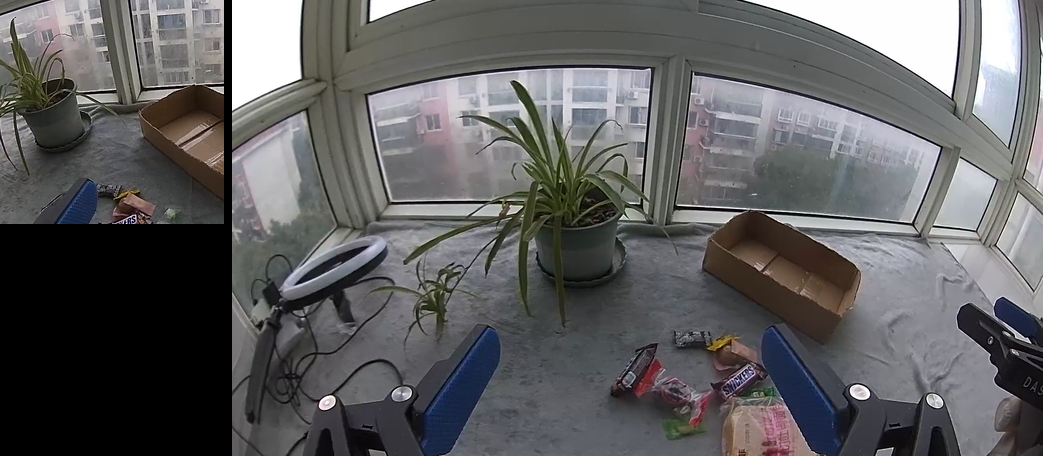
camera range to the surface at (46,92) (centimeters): 56.1
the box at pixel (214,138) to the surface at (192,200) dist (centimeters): 15.6
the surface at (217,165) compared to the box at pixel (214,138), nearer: surface at (217,165)
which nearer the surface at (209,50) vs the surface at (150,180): surface at (150,180)
